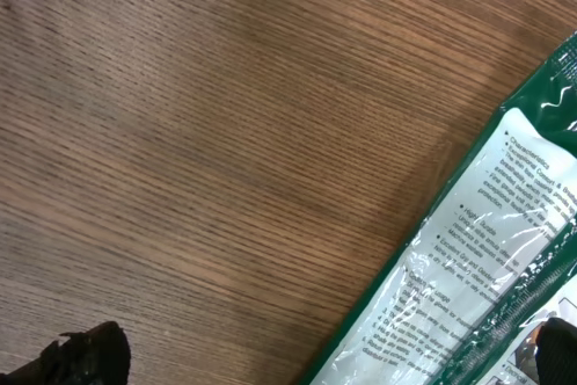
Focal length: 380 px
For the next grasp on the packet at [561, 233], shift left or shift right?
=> Right
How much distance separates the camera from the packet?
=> 15.4cm
